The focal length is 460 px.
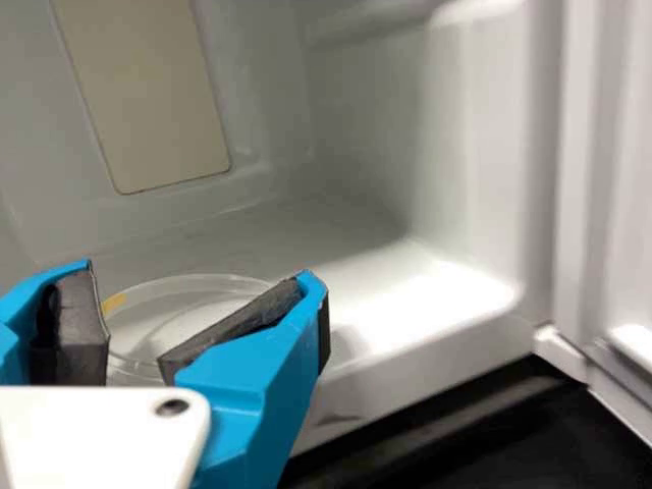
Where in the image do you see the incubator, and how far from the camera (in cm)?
[459,153], 23.9 cm

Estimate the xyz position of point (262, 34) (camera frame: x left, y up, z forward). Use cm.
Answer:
(5.3, 18.2, 40.5)

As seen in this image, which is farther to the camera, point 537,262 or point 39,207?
point 39,207

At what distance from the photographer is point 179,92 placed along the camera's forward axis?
40.1 cm

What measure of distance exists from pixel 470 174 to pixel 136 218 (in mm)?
311

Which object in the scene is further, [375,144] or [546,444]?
[375,144]

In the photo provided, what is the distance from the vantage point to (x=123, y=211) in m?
0.42

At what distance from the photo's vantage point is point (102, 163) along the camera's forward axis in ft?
1.31

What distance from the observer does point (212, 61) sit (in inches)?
15.80

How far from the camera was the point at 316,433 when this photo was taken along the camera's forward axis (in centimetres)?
20.7

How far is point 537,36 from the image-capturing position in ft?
0.58

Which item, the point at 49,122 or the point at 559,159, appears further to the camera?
the point at 49,122

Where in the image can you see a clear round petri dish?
(152, 307)

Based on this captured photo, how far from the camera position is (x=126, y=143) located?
40.2 centimetres

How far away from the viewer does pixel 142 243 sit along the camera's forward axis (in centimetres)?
41.5

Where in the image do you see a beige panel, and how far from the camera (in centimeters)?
(142, 92), 39.2 centimeters

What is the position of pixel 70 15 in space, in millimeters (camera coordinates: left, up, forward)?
(196, 175, 358)

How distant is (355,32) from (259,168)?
168 millimetres

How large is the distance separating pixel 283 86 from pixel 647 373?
355 mm

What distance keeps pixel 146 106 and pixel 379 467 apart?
0.34 meters
